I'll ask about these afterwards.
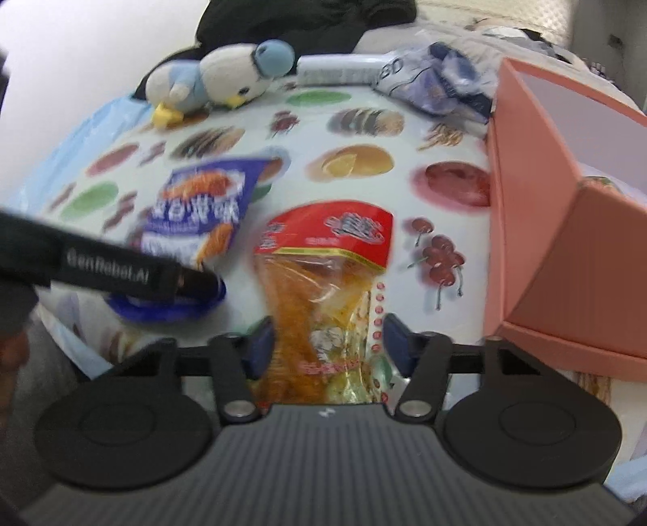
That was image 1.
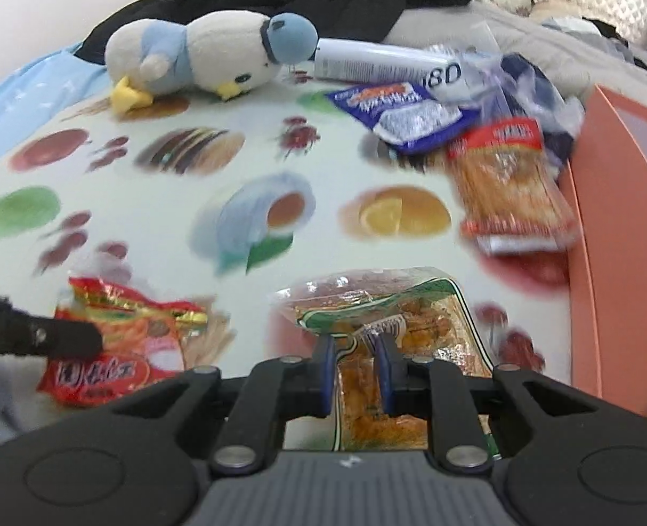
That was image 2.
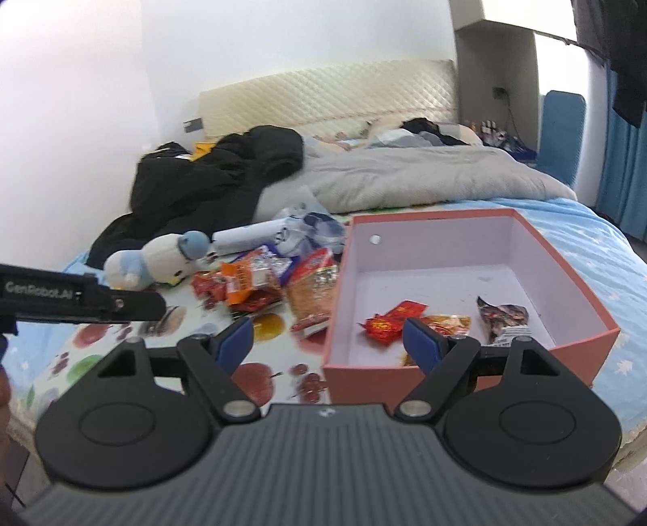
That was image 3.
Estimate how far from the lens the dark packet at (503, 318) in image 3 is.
334 mm.
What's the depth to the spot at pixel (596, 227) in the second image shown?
233 mm.
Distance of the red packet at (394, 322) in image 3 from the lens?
409 mm.
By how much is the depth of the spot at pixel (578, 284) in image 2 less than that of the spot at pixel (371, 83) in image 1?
241 mm.
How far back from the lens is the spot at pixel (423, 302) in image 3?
465 mm.
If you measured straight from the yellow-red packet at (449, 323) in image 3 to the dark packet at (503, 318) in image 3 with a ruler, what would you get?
77 mm.
